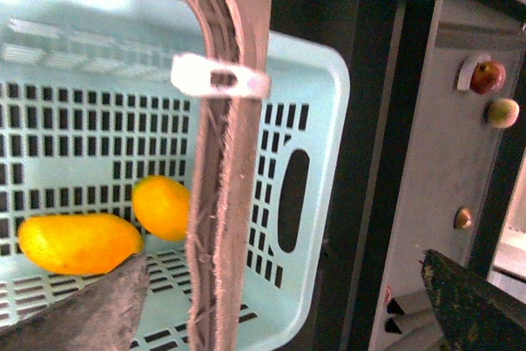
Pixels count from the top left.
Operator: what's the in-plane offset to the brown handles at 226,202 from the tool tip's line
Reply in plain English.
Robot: 17 mm to the left and 7 mm up in the gripper's own frame.
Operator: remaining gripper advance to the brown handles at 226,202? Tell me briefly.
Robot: 16 mm or so.
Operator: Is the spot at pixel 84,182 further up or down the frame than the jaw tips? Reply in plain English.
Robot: In the frame, the spot at pixel 84,182 appears further up.
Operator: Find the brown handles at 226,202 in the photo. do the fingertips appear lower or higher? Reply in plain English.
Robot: In the photo, the fingertips appear lower than the brown handles at 226,202.
